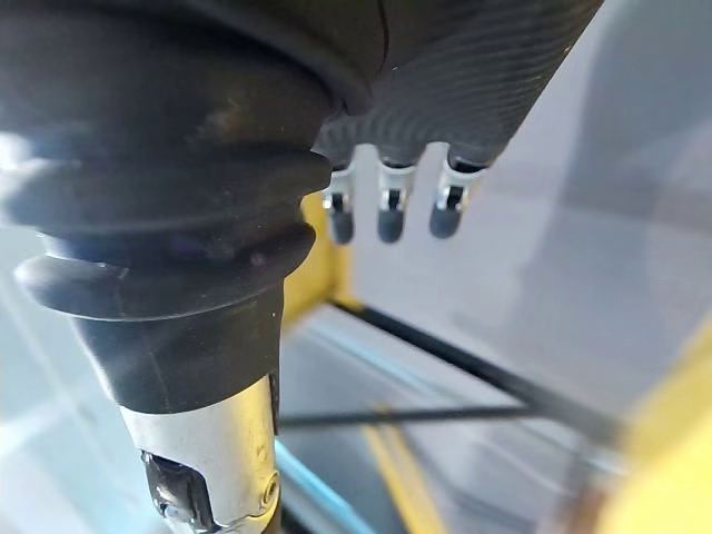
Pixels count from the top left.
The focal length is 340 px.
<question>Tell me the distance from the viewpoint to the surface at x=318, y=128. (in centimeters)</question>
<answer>6.6</answer>
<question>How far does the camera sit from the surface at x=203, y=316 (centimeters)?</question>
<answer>6.8</answer>
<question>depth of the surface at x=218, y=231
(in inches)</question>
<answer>2.4</answer>
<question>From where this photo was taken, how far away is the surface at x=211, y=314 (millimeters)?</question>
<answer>69</answer>
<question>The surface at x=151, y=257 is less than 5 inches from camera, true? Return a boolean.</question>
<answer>true</answer>
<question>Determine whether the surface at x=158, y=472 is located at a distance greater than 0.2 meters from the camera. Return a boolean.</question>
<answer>false</answer>
